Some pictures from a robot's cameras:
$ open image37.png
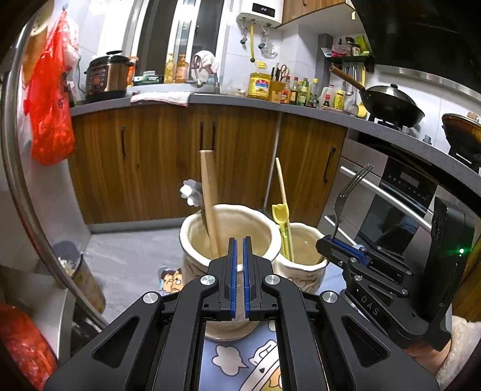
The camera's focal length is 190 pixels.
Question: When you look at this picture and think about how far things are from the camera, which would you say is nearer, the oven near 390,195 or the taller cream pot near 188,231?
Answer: the taller cream pot

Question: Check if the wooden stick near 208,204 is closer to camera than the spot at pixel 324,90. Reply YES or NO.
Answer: YES

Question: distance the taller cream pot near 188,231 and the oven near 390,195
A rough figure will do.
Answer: 54 cm

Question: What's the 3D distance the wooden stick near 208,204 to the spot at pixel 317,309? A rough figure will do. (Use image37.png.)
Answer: 11 cm

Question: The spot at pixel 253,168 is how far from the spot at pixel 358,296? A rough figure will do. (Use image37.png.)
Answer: 102 cm

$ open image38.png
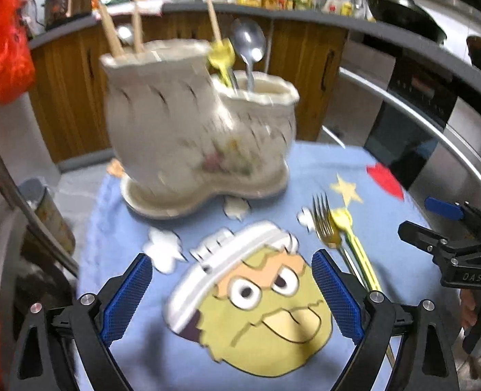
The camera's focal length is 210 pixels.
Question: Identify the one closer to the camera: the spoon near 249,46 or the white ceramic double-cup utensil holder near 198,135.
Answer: the white ceramic double-cup utensil holder

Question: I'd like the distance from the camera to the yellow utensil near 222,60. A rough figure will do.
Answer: 17 cm

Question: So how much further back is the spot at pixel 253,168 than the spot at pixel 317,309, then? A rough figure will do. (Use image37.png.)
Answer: 103 cm

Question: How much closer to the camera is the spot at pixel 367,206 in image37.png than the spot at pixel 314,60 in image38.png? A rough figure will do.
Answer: 10 cm

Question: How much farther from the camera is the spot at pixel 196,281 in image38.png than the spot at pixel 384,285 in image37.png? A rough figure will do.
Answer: 6 cm

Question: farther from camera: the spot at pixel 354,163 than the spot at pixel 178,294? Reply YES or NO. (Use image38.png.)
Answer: YES

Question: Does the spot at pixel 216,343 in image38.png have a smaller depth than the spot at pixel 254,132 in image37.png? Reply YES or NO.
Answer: YES

